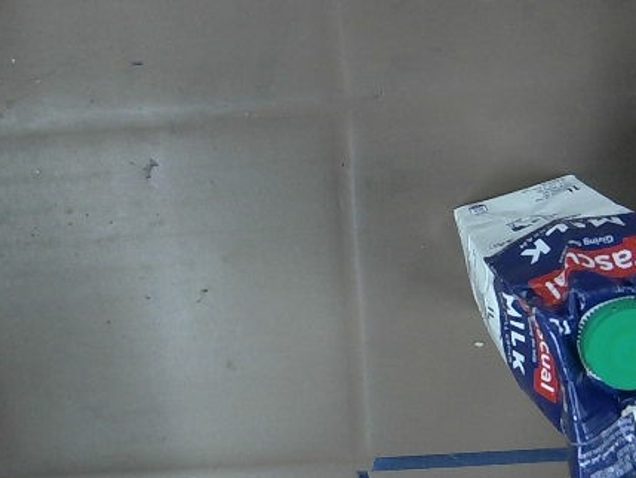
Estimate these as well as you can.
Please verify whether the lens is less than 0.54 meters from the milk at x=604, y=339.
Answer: yes
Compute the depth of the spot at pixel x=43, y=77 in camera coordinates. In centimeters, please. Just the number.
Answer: 41.2
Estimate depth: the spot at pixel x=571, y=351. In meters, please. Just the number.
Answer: 0.240
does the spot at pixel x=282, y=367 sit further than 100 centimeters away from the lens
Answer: no
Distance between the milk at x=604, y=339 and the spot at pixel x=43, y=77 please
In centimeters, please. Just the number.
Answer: 34.0
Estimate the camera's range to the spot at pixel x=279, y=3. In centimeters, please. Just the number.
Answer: 39.3
